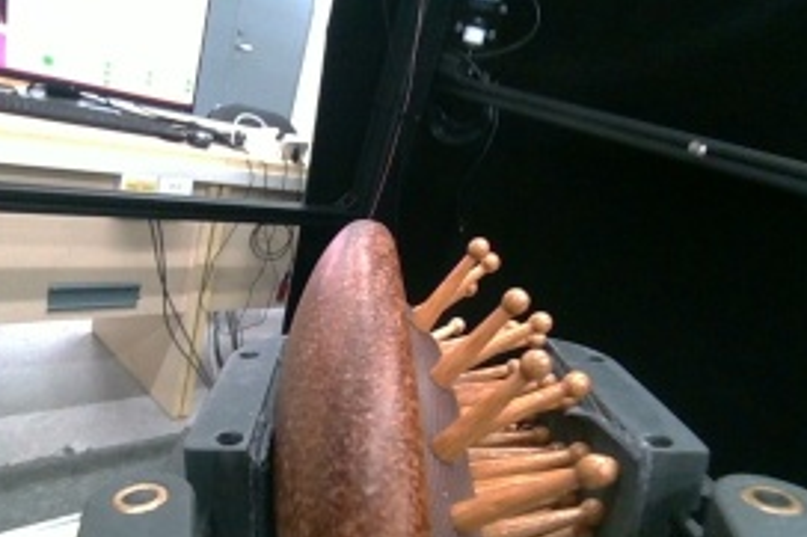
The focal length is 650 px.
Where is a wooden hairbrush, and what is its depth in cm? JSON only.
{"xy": [375, 488], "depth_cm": 7.0}
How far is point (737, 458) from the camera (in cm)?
107.8
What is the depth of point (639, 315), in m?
1.179
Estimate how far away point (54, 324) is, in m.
2.053
